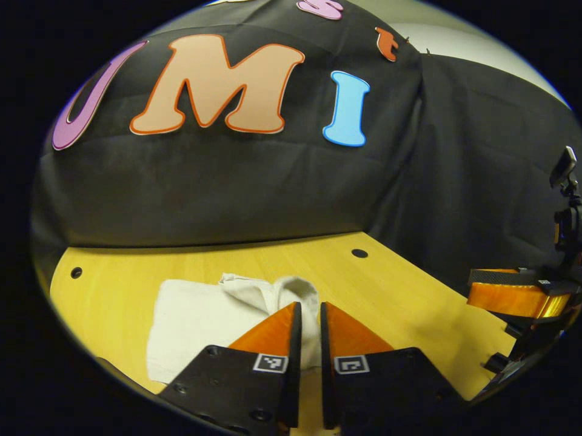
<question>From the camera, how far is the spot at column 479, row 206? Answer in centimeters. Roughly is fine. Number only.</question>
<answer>43</answer>
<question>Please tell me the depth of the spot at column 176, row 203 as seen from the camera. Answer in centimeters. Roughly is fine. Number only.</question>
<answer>39</answer>
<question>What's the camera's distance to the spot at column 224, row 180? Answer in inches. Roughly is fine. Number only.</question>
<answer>16</answer>
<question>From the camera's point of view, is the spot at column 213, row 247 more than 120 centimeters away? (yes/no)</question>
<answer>no</answer>
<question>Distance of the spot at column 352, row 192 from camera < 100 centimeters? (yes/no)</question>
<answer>yes</answer>
